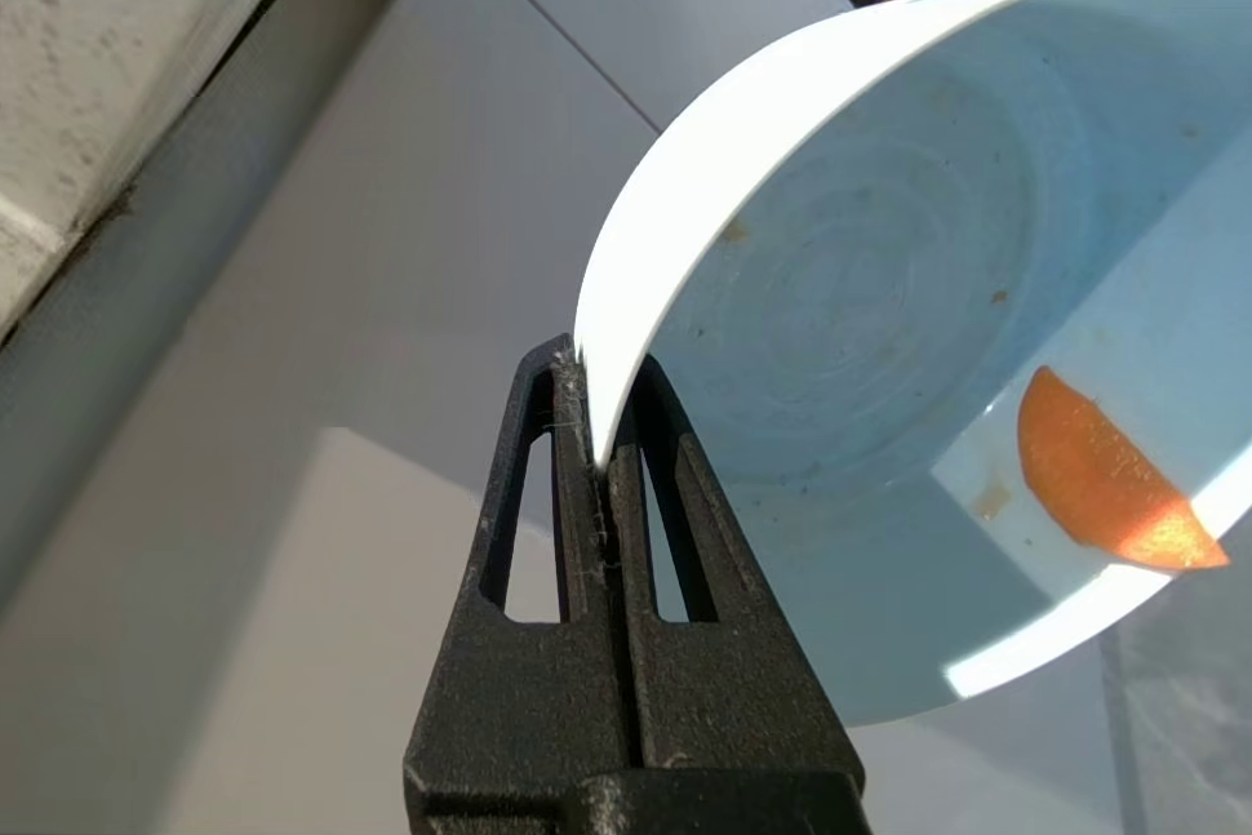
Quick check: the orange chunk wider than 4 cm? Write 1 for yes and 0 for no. 0
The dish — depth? approx. 16.8 cm
